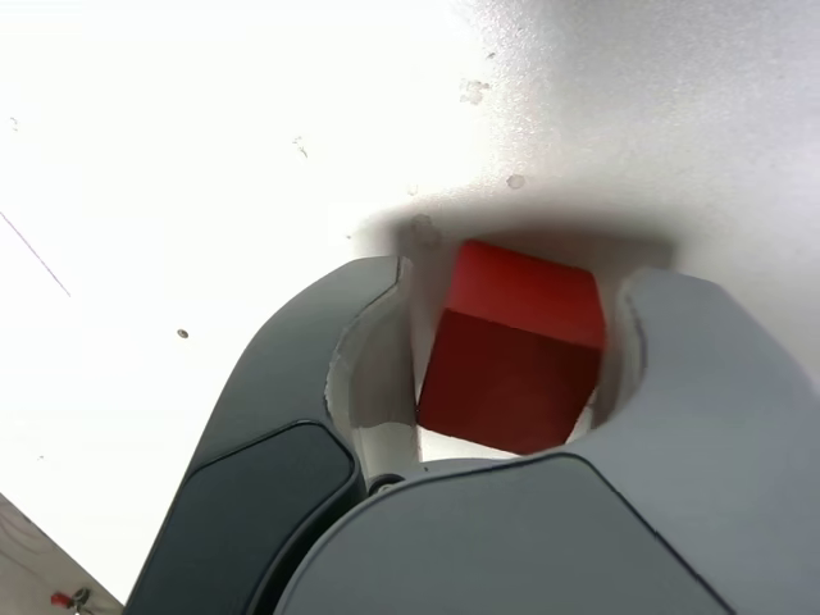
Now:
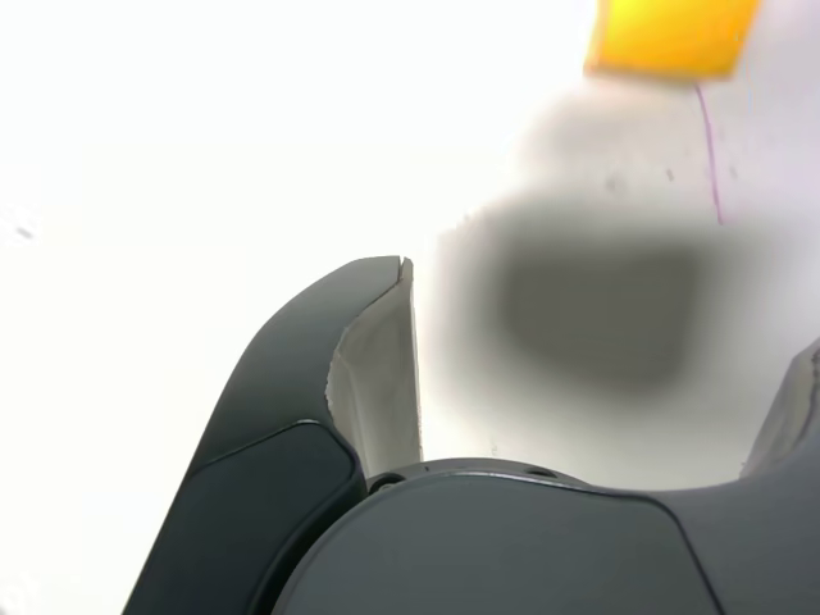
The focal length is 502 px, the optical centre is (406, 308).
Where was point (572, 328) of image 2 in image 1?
out of view
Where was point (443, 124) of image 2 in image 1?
out of view
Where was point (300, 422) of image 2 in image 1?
on the gripper
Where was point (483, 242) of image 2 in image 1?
out of view
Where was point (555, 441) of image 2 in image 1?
out of view
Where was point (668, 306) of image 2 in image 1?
out of view
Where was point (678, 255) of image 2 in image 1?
out of view
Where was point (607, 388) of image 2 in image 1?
out of view
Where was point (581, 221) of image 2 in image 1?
out of view
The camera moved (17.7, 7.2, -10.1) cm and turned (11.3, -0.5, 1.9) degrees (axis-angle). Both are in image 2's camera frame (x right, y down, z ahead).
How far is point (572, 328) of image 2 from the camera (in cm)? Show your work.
In image 1: out of view, so can't triangulate
Depth by eye ≈ 22.8 cm
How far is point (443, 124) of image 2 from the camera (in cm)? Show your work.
In image 1: out of view, so can't triangulate
Depth by eye ≈ 20.6 cm
